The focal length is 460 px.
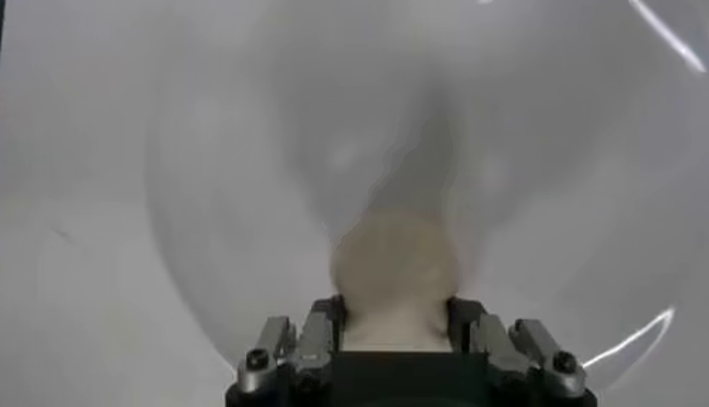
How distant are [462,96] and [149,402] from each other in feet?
0.833

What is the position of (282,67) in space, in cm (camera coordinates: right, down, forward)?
(-3.9, -7.5, 25.4)

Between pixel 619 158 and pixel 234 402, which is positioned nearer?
pixel 234 402

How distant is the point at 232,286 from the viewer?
0.256 m

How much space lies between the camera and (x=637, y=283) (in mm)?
261

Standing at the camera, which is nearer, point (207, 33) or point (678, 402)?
point (207, 33)

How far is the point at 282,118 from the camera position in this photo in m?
0.258

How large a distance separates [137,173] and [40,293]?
9.1cm

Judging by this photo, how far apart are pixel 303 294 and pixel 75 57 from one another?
7.34 inches

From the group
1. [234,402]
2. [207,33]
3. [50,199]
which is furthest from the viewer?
[50,199]

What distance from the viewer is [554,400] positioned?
141 mm

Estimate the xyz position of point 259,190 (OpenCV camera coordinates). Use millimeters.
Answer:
(-52, -8, 259)

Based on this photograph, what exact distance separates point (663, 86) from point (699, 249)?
9.9 cm

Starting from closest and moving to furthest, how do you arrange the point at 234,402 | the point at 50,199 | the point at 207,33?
1. the point at 234,402
2. the point at 207,33
3. the point at 50,199

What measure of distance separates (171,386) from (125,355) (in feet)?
0.107

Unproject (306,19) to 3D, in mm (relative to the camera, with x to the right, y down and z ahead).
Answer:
(-26, -100, 251)

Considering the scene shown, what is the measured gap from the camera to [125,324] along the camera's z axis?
0.901 ft

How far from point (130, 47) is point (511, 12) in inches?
8.46

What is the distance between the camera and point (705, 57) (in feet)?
0.804

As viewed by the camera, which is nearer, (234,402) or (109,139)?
(234,402)

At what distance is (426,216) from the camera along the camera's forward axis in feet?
0.874

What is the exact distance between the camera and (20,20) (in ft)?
0.871

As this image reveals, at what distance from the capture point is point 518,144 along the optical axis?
261 mm
